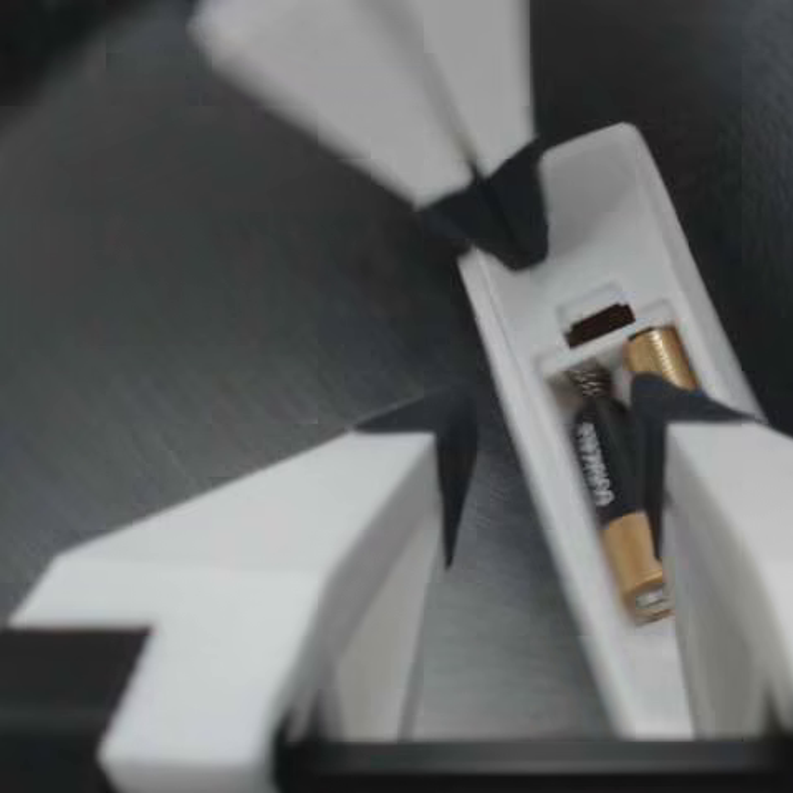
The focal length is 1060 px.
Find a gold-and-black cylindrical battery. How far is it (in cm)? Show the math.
Position in the image: (653, 351)
Edge pixels: (636, 374), (685, 353)
Size in the image = sqrt((685 - 636)^2 + (374 - 353)^2) = 53 px
True size ≈ 1.1 cm
Distance = focal length * true size / size in the image = 1060 * 1.1 / 53 = 22.0 cm
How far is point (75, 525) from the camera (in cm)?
28.8
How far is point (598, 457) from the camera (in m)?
0.217
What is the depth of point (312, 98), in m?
0.171
